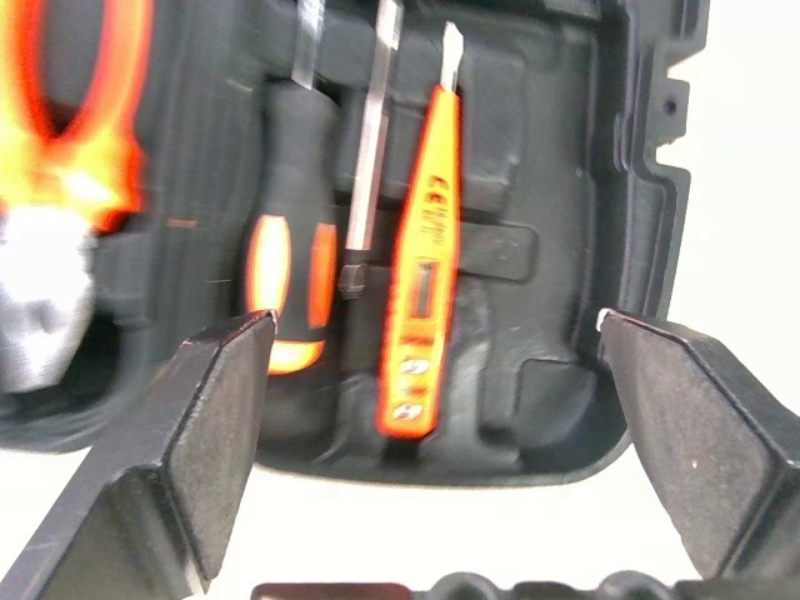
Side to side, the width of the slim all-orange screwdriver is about 1.9 cm.
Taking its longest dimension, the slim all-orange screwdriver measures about 11.1 cm.
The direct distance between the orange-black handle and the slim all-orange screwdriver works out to 3.9 cm.
